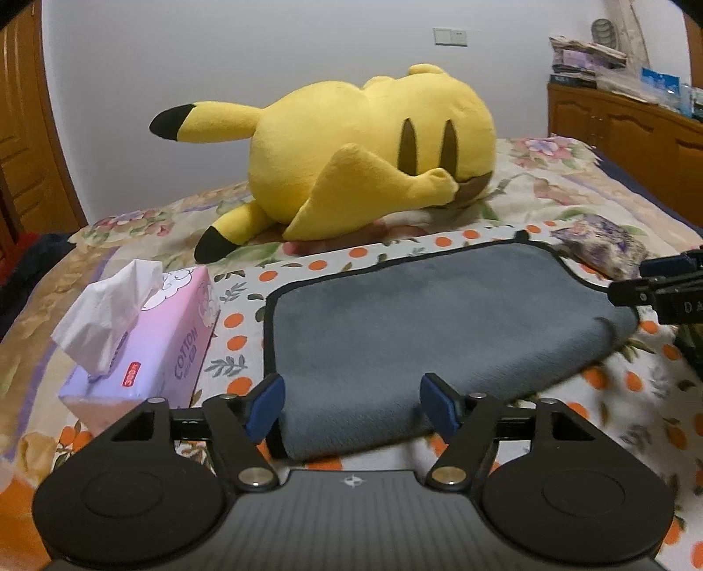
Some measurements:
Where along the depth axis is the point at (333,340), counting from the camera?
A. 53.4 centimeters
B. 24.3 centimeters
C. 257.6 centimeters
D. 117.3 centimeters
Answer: B.
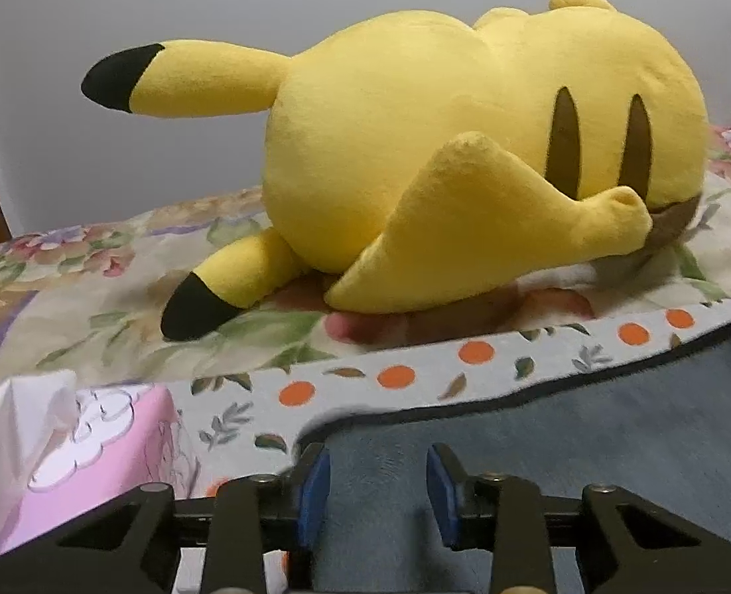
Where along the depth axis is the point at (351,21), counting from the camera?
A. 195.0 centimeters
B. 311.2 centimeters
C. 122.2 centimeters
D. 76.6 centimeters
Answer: C.
